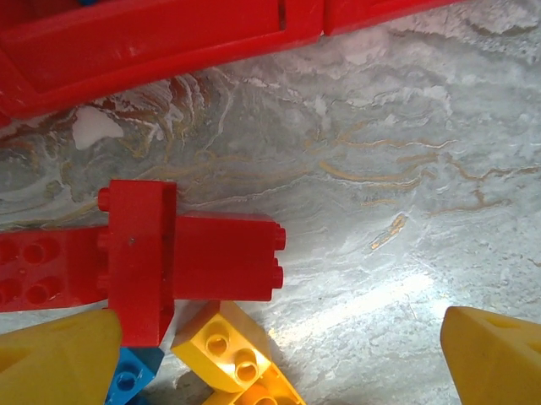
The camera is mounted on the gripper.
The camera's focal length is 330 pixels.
Which direction, left or right, do you sweep the red lego at (51,269) to get it farther from the gripper, as the camera sees it?
Answer:
left
If the red lego at (51,269)'s image x-coordinate (increasing rightward) were mistakenly reported using the small red plastic brick at (224,252)'s, would the value be too large or too small?
Answer:
too large
Does a push to the left in the image carry the blue lego at (138,366) away from or toward the small red plastic brick at (224,252)?
Answer:
away from
